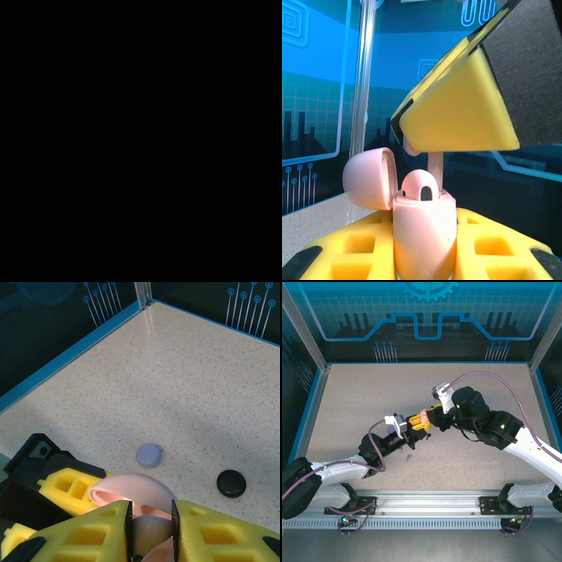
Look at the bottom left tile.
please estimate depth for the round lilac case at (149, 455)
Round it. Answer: Roughly 46 centimetres
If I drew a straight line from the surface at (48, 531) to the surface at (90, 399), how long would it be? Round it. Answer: Roughly 54 centimetres
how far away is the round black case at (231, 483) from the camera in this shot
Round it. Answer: Roughly 40 centimetres
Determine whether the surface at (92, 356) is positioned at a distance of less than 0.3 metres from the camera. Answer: No
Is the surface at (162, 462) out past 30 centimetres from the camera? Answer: Yes
